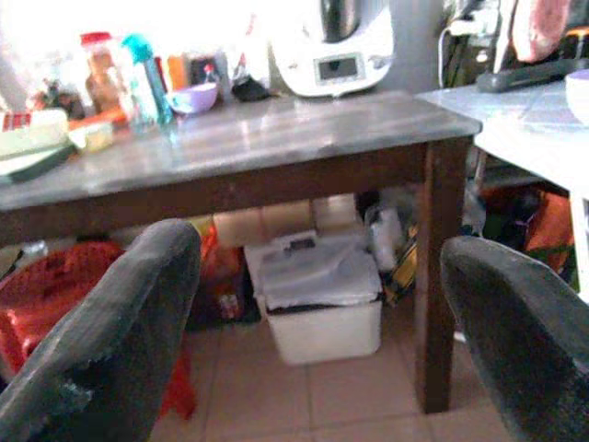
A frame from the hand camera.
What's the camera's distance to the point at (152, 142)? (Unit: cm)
approximately 77.1 cm

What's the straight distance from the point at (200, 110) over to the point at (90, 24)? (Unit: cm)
approximately 44.8 cm

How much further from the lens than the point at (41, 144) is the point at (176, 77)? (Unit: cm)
approximately 30.7 cm

